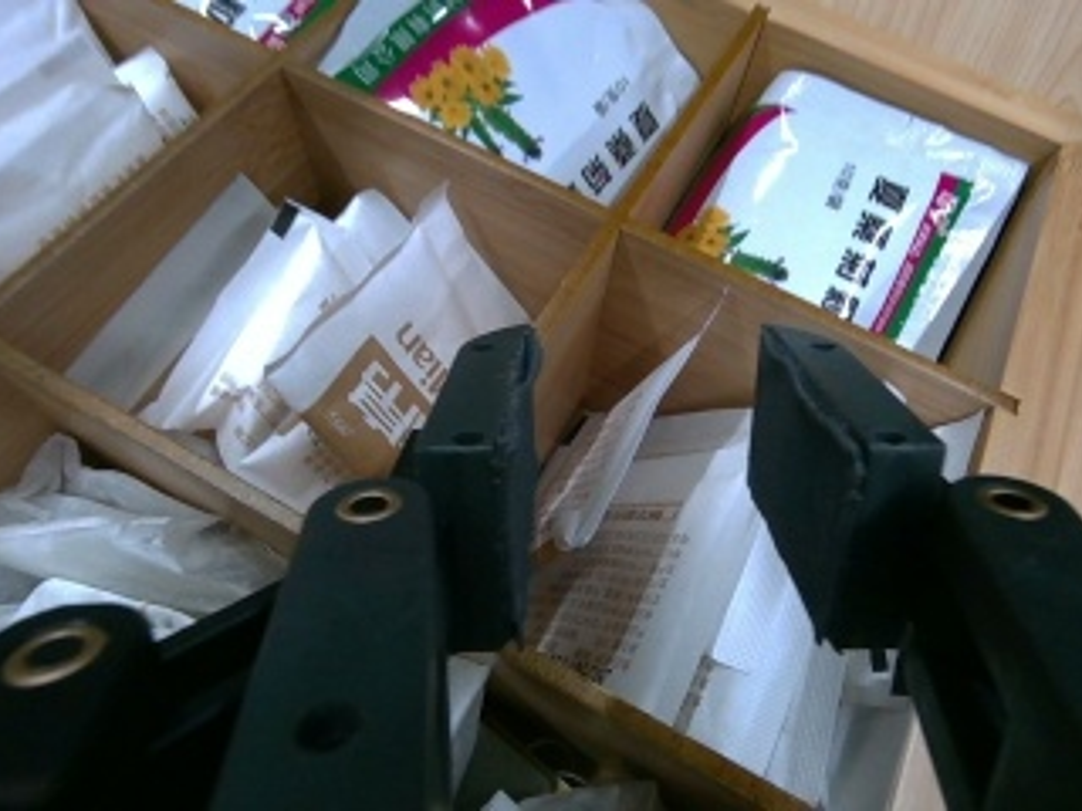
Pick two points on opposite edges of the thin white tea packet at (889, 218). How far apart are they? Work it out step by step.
Actual span ≈ 5.9 cm
Opposite edges: (725, 142), (982, 262)
Span in the image = sqrt((982 - 725)^2 + (262 - 142)^2) = 284 px
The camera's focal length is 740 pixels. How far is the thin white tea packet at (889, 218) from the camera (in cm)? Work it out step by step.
Depth = focal length * actual span / span in the image = 740 * 5.9 / 284 = 15.4 cm
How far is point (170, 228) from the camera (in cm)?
12.6
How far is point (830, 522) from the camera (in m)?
0.078
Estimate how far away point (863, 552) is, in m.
0.075
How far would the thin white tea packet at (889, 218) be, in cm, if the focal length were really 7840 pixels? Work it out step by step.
Depth = focal length * actual span / span in the image = 7840 * 5.9 / 284 = 162.9 cm
